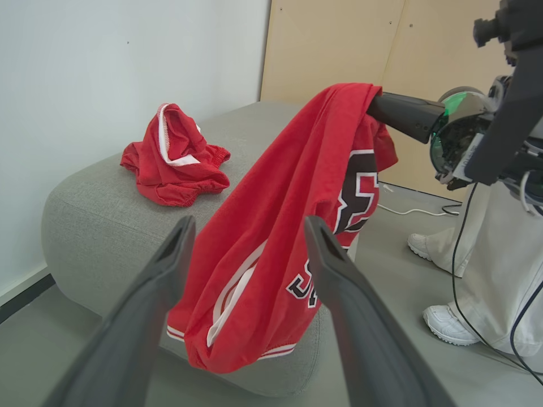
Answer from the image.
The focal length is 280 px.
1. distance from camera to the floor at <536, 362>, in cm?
Roughly 66.9 centimetres
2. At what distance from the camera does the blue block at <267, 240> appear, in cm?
I can't see the blue block here.
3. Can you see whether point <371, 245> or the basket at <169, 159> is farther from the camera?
I don't see any basket in this image.
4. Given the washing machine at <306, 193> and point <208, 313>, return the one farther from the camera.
I can't tell, because I don't see any washing machine.
